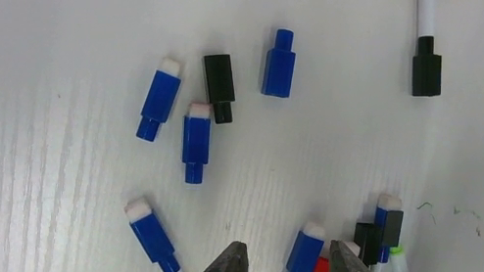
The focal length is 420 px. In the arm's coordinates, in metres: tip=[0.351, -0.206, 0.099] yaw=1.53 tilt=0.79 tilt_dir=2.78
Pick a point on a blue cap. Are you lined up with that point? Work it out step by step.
Blue cap: pixel (278, 72)
Going straight down, the gripper lands at: (239, 209)
Error right in the image ≈ 0.020 m
Error up in the image ≈ 0.071 m
Image right, in the arm's axes = (cos(yaw), sin(yaw)) = (cos(1.53), sin(1.53)) = (0.041, 0.999)
Image up, in the arm's axes = (-sin(yaw), cos(yaw)) = (-0.999, 0.041)
Move = error right * image right + error up * image up = 0.020 * (0.041, 0.999) + 0.071 * (-0.999, 0.041) = (-0.070, 0.023) m
New position = tip + move = (0.351, -0.206) + (-0.070, 0.023) = (0.281, -0.183) m
Length of the move = sqrt((-0.070)^2 + 0.023^2) = 0.074 m
Lined up (within 0.02 m)? 0.074 >= 0.02, so no
